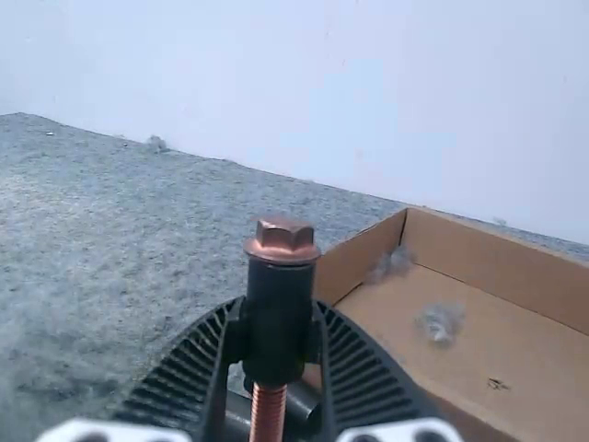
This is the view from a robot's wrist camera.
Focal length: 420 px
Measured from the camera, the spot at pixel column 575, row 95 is 298 mm away.
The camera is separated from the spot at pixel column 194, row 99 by 413 mm.
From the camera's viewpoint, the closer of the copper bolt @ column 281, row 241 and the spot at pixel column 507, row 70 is the copper bolt @ column 281, row 241.
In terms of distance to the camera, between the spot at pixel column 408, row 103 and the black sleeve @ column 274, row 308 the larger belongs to the spot at pixel column 408, row 103.
